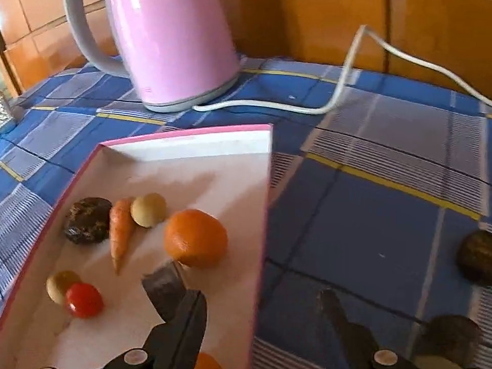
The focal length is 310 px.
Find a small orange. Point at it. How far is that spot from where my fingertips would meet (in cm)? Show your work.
Where the fingertips would meet: at (262, 300), depth ≈ 12.9 cm
Small orange: at (194, 236), depth ≈ 18.7 cm
Forward = object depth - fingertip depth = 18.7 - 12.9 = 5.8 cm
Right of the fingertips ≈ -4.1 cm
Down from the fingertips ≈ -2.3 cm
Distance = sqrt(forward^2 + right^2 + down^2) = sqrt(5.8^2 + (-4.1)^2 + (-2.3)^2) = 7.5 cm
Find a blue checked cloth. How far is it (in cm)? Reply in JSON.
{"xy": [381, 186], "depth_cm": 24.8}
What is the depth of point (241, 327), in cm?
17.6
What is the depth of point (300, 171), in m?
0.27
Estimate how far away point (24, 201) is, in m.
0.31
